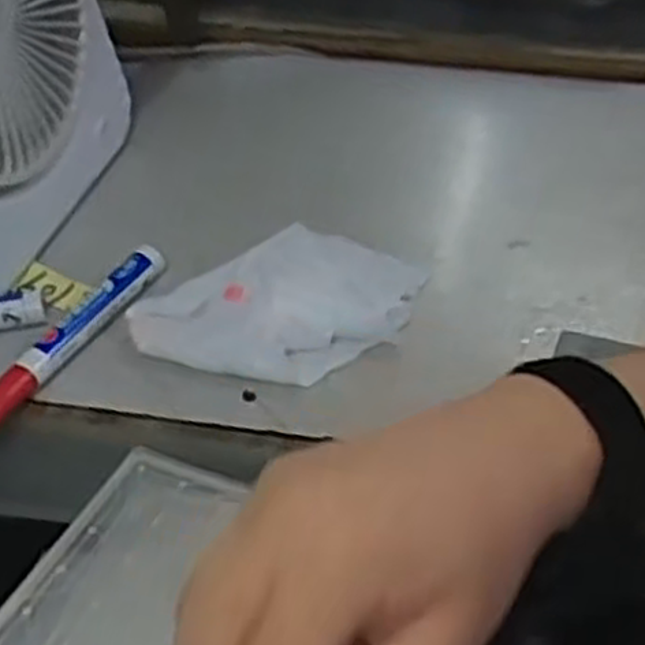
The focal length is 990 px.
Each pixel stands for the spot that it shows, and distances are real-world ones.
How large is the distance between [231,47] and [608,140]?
0.919 ft

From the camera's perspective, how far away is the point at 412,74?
0.687 meters

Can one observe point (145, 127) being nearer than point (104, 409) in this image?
No

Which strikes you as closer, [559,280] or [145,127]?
[559,280]

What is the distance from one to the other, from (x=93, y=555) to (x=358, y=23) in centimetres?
52.8

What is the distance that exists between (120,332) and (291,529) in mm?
259

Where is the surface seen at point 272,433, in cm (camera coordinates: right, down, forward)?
(-2.2, 5.1, 45.1)

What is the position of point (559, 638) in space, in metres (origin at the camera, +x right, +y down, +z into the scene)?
(0.085, 0.113, 0.342)

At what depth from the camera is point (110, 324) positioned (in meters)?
0.510

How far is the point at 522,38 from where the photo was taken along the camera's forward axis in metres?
0.727

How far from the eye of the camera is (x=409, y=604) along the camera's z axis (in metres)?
0.266

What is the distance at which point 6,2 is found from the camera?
51.8 centimetres

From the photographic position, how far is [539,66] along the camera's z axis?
722 mm

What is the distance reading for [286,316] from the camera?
48.4 centimetres

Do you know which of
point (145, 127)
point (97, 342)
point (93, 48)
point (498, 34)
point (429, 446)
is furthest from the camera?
point (498, 34)

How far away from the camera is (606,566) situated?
1.187 feet

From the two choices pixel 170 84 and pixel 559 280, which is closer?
pixel 559 280

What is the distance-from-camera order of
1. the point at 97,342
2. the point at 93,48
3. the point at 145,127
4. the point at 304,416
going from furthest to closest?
the point at 145,127, the point at 93,48, the point at 97,342, the point at 304,416

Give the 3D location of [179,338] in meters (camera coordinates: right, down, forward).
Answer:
(-0.068, 0.008, 0.486)

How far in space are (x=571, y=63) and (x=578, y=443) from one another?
47.1cm

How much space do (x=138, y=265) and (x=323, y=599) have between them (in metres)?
0.305

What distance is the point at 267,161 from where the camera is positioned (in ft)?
2.111

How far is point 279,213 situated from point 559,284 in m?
0.188
